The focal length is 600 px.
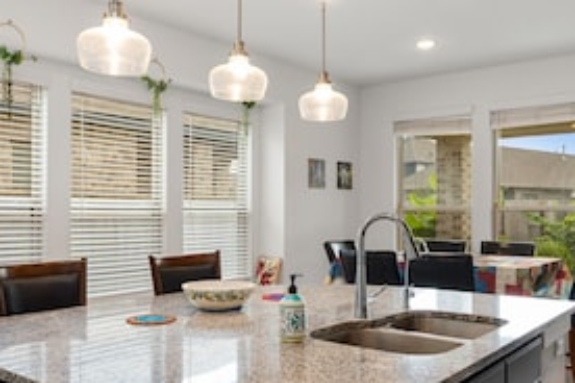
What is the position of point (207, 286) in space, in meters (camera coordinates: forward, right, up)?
(2.39, -0.32, -0.39)

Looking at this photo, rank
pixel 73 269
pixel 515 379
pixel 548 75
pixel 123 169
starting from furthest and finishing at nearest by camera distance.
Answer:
pixel 548 75
pixel 123 169
pixel 73 269
pixel 515 379

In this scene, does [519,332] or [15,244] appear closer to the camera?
[519,332]

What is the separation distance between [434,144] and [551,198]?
1.35 metres

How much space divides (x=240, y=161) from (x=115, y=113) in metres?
1.46

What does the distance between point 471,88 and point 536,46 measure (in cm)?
90

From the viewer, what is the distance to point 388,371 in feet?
4.72

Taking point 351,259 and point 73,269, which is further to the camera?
point 351,259

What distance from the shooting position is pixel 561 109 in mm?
5533

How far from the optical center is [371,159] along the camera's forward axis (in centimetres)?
678

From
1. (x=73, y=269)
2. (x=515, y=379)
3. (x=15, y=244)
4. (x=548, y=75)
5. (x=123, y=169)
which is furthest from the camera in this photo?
(x=548, y=75)

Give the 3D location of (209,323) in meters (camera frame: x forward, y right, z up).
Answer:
(2.07, -0.27, -0.47)

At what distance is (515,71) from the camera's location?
5821 mm

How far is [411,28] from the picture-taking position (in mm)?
4749

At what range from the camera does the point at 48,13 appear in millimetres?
3824

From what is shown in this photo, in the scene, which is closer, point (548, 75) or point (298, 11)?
point (298, 11)

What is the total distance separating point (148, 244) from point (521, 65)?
3.88 metres

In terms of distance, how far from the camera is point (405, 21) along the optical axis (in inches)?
181

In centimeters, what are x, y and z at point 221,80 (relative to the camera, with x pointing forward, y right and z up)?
(257, -28, 47)

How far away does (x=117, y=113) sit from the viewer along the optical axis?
4.44 metres

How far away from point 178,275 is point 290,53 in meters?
2.99

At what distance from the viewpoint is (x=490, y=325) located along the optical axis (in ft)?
6.90

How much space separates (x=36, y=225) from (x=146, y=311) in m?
1.96
